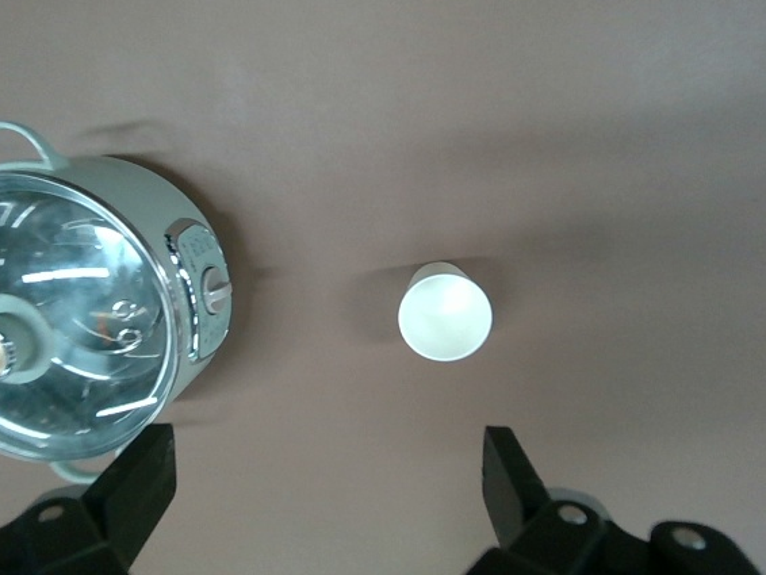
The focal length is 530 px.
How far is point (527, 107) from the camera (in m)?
0.473
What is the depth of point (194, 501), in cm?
59.9
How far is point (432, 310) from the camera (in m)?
0.443
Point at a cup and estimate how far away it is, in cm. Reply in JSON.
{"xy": [445, 311], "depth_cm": 44.2}
